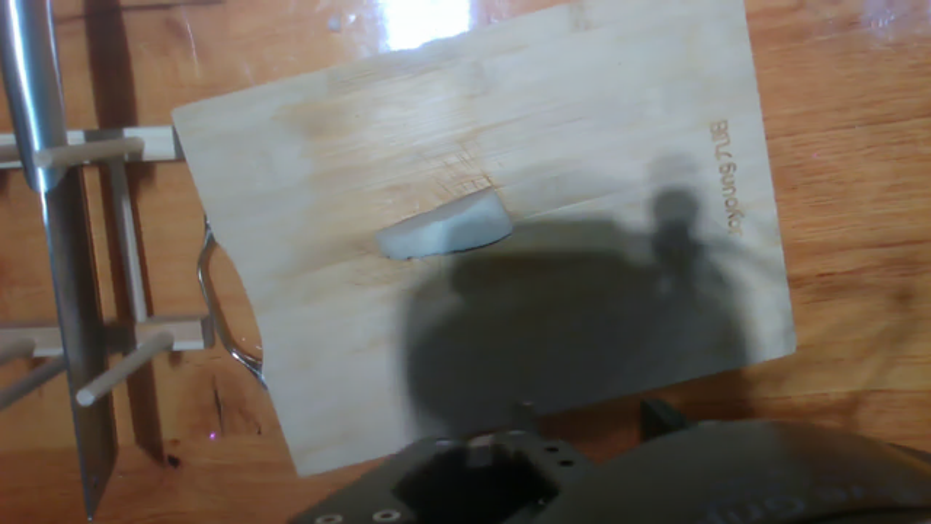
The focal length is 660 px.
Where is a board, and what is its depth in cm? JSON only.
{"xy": [579, 108], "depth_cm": 38.4}
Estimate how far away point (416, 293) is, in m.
0.40
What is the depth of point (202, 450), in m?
0.44
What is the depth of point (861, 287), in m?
0.43
